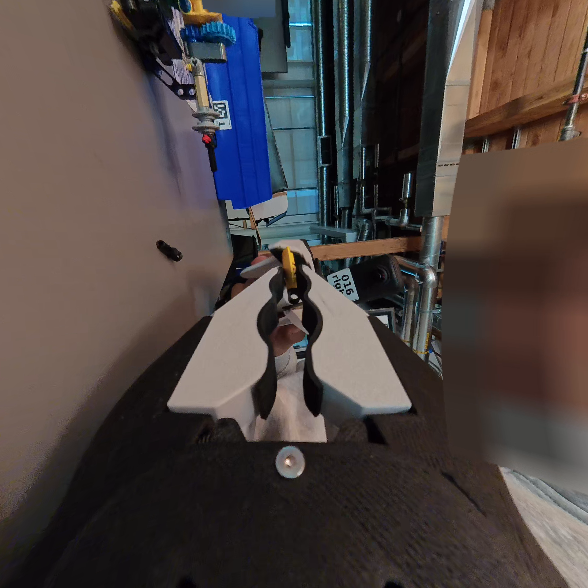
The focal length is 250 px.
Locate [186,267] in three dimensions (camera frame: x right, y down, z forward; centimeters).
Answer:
(-9.0, -2.2, 20.7)

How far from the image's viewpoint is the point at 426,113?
248.6 cm

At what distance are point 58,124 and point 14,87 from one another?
0.015 metres

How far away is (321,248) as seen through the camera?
3.047 metres

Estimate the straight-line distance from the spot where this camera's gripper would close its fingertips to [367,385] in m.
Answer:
0.094

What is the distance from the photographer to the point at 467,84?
2.266 meters

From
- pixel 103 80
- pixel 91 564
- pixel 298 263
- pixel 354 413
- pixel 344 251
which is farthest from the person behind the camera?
pixel 344 251

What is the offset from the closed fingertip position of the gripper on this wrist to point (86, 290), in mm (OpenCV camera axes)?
(-71, 13, -68)

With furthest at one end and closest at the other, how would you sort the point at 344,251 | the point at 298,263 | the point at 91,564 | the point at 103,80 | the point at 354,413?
the point at 344,251
the point at 298,263
the point at 103,80
the point at 354,413
the point at 91,564

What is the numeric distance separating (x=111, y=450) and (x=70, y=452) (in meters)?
0.029

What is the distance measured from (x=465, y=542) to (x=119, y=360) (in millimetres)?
114

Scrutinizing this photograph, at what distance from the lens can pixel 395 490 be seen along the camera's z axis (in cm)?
4.6

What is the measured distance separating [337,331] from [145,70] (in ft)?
0.715

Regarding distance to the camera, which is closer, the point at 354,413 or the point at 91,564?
the point at 91,564

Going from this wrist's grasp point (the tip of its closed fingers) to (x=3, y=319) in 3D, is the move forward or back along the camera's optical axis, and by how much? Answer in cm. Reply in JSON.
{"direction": "back", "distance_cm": 9.6}

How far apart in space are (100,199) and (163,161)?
0.348 feet

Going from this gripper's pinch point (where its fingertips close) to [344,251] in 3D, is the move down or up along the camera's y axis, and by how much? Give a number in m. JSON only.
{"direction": "up", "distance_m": 0.516}

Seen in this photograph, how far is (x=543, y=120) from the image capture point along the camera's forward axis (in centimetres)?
222.0

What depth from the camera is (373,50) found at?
3.891 metres

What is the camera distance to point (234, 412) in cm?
6.6

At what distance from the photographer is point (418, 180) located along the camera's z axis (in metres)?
2.696

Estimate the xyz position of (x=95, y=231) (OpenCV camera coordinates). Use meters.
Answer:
(-0.075, -0.024, 0.093)

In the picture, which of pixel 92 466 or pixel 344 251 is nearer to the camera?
pixel 92 466

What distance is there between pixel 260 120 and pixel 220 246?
0.736ft

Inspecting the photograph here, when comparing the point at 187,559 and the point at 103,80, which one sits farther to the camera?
the point at 103,80

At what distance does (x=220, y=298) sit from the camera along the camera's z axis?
1.002 ft

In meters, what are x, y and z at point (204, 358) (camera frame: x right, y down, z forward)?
(-0.028, 0.020, 0.078)
